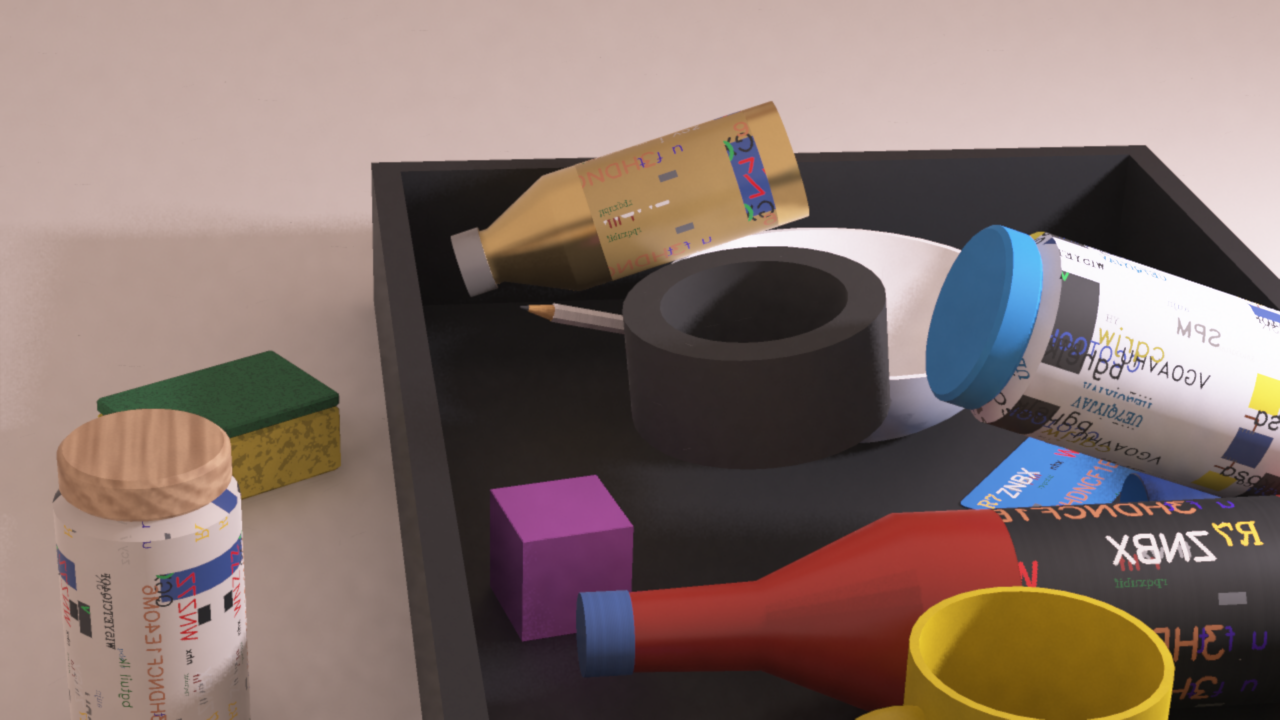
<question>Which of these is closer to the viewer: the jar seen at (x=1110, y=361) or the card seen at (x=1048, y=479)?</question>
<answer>I'd say the jar.</answer>
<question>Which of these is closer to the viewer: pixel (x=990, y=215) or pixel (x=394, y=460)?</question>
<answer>I'd say pixel (x=394, y=460).</answer>
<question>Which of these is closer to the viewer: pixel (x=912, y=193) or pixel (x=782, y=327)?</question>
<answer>I'd say pixel (x=782, y=327).</answer>
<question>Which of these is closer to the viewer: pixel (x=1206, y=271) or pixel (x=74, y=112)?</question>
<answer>I'd say pixel (x=1206, y=271).</answer>
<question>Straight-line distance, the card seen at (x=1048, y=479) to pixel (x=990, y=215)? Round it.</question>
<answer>Best guess: 22cm.</answer>
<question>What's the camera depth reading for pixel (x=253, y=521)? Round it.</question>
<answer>I'd say 99cm.</answer>
